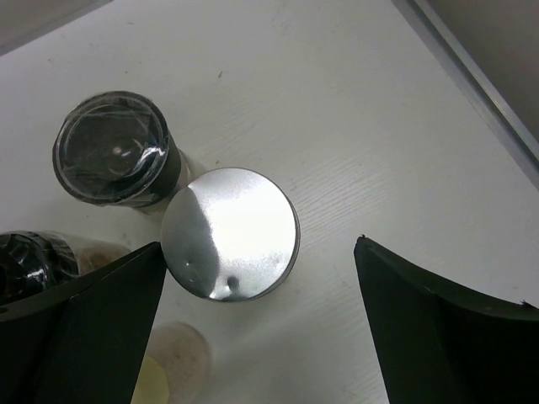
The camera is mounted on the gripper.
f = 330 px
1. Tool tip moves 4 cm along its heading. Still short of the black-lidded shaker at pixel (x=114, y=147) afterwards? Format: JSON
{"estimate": true}
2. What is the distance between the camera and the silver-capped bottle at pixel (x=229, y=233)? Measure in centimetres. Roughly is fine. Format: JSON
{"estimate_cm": 12}
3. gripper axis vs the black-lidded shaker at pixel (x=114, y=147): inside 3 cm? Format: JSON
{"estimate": false}
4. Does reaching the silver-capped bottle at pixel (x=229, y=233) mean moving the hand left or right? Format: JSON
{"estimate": "left"}
